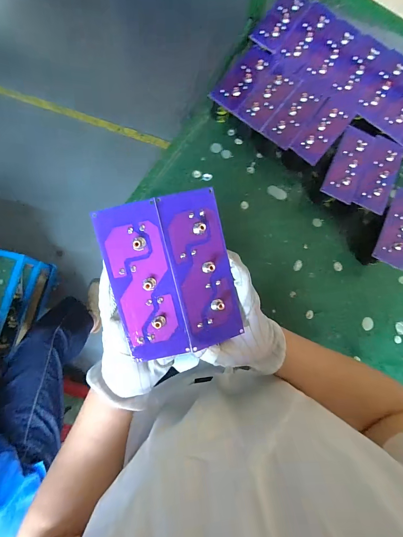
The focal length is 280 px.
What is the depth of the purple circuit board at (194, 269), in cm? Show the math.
Edges: (184, 191), (222, 343)
Physical size ≈ 13.8 cm
Size in the image = √((222 - 184)² + (343 - 191)²) = 157 px
Distance = focal length × physical size / size in the image = 280 × 13.8 / 157 = 24.6 cm
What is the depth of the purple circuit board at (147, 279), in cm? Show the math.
Edges: (122, 204), (161, 358)
Physical size ≈ 13.6 cm
Size in the image = √((161 - 122)² + (358 - 204)²) = 159 px
Distance = focal length × physical size / size in the image = 280 × 13.6 / 159 = 23.9 cm
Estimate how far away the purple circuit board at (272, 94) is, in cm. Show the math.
Edges: (289, 70), (246, 124)
Physical size ≈ 12.0 cm
Size in the image = √((289 - 246)² + (124 - 70)²) = 69 px
Distance = focal length × physical size / size in the image = 280 × 12.0 / 69 = 48.7 cm
